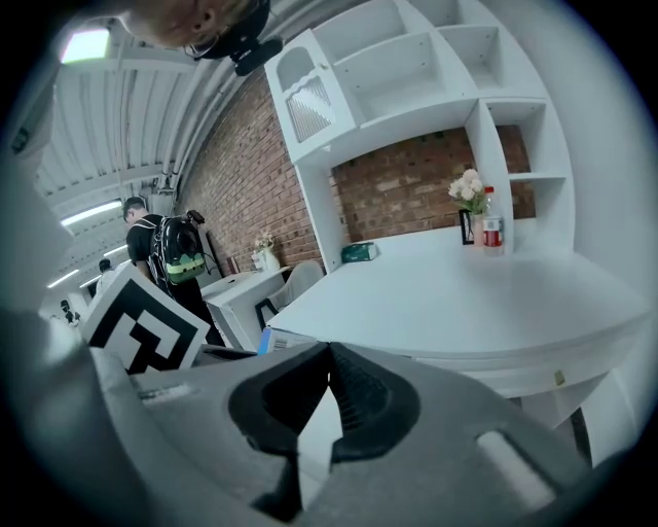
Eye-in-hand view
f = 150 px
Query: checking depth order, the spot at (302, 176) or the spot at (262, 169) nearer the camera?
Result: the spot at (302, 176)
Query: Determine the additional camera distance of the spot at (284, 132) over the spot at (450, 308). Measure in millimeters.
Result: 274 millimeters
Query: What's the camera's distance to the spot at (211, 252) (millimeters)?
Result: 2021 millimeters
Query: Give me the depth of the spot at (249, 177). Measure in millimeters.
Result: 1192 millimeters
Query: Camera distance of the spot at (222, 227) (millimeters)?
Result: 1708 millimeters
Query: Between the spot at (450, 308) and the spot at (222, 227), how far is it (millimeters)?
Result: 2217 millimeters
